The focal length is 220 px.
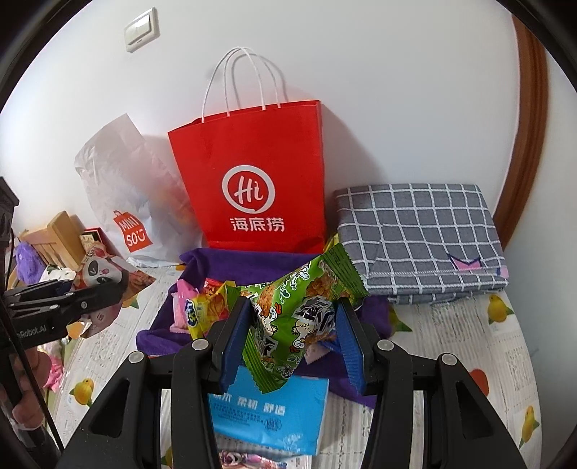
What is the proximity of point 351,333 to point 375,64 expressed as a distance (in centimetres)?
39.3

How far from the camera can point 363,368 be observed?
6.6 cm

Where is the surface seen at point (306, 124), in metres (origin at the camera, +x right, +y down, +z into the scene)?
(0.017, -0.155, 0.254)

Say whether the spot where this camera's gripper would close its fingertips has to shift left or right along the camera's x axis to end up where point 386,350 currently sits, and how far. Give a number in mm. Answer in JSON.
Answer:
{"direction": "right", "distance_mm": 33}

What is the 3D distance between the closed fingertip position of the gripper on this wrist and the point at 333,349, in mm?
177

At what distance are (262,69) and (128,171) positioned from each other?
0.28m

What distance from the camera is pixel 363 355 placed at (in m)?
0.07

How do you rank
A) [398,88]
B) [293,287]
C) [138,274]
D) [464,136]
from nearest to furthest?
[293,287], [138,274], [398,88], [464,136]

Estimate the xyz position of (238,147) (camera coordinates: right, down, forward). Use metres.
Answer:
(-0.075, -0.136, 0.280)

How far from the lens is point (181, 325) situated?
29.8 centimetres

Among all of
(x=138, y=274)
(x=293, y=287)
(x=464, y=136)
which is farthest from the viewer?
(x=464, y=136)

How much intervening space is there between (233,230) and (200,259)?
0.301ft

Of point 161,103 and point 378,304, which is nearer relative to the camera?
point 378,304

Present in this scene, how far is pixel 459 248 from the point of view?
1.069 ft

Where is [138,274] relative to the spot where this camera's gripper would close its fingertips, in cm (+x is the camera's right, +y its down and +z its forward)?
(-13.6, -1.2, 3.0)

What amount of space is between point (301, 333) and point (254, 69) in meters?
0.39

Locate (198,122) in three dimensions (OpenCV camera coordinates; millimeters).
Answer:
(-170, -223, 331)

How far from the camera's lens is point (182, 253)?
414 mm

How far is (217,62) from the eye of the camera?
0.890ft

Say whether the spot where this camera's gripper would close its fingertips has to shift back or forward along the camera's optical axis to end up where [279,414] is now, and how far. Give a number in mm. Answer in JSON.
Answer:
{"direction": "forward", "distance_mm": 41}

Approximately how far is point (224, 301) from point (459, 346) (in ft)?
1.18

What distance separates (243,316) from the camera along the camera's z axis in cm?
9.9

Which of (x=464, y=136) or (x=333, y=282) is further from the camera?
(x=464, y=136)

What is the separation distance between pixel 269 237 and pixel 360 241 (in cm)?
15.2

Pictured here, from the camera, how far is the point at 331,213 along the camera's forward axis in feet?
1.40

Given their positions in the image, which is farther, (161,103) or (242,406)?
(161,103)

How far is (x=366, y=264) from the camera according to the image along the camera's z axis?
315 mm
